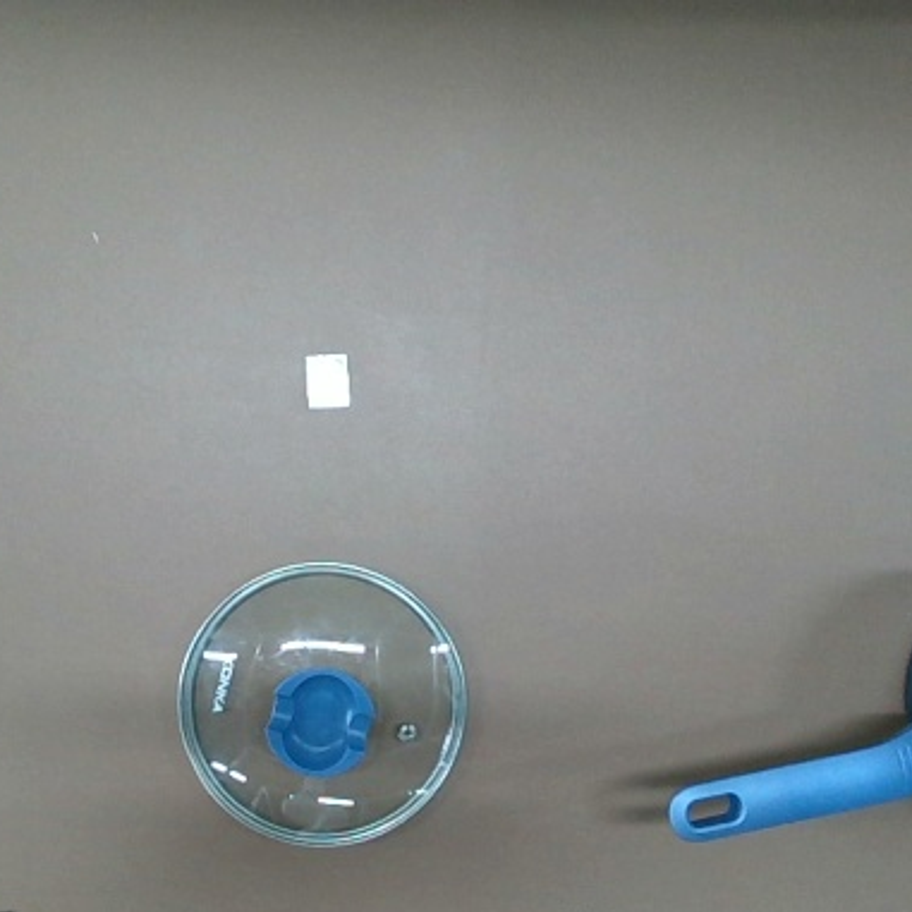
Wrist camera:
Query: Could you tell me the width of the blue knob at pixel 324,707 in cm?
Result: ~5.5 cm
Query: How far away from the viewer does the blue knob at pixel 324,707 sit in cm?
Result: ~54.3 cm
